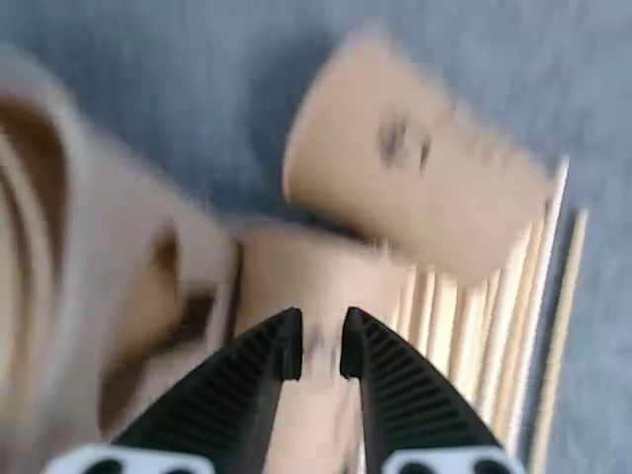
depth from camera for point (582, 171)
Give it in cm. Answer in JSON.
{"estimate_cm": 22.5}
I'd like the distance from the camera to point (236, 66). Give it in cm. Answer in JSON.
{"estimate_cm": 23.9}
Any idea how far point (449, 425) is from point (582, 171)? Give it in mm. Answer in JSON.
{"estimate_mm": 189}
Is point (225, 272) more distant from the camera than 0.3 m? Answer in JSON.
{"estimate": false}
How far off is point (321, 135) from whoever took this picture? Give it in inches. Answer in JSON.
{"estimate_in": 6.3}
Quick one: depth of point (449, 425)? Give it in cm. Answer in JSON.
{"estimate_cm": 8.4}
